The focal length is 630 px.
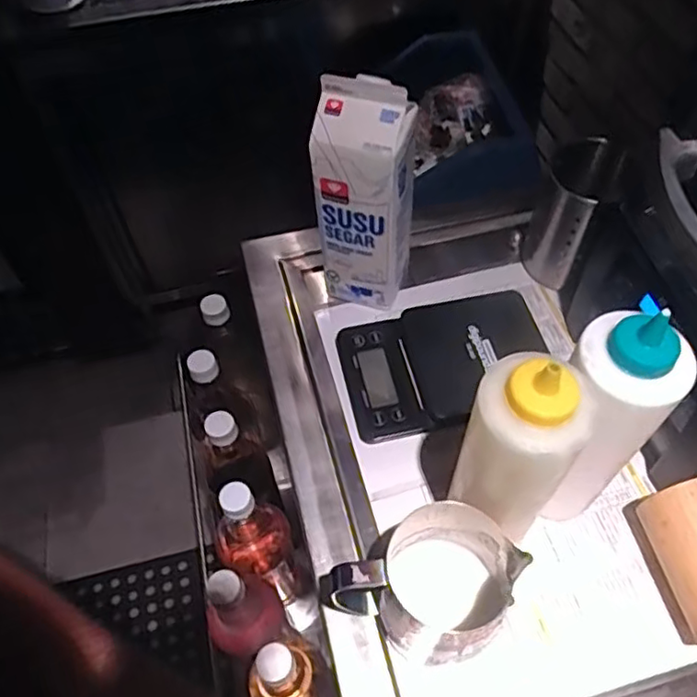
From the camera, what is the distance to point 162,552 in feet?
4.620

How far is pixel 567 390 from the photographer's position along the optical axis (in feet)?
1.103

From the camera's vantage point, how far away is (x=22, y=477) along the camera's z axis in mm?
1500

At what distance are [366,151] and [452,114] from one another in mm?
751

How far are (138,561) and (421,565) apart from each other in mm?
1092

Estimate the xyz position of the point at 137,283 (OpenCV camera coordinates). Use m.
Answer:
(-0.570, -0.175, 1.707)

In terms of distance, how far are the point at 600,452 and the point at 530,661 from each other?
0.176 meters

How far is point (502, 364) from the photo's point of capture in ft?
1.215

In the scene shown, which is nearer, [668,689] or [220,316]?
[668,689]

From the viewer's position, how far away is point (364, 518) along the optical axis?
0.533m

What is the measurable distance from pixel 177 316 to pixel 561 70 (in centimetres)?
113.0

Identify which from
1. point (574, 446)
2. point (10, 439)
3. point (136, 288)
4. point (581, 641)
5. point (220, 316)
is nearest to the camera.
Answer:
point (574, 446)

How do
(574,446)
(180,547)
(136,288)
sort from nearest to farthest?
(574,446), (180,547), (136,288)

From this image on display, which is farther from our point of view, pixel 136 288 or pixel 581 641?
pixel 136 288

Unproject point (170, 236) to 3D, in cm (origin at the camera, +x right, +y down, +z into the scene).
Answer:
(-46.3, -29.1, 164.6)

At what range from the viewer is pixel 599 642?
18.52 inches

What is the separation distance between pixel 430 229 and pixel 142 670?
559 mm

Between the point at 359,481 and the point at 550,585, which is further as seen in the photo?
the point at 359,481

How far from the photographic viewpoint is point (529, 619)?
47.9 centimetres

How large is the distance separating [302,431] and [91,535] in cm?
106.2

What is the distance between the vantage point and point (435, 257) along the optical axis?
72.2cm

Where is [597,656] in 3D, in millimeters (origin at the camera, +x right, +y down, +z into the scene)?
(188, 233, 465)

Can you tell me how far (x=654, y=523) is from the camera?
0.470m
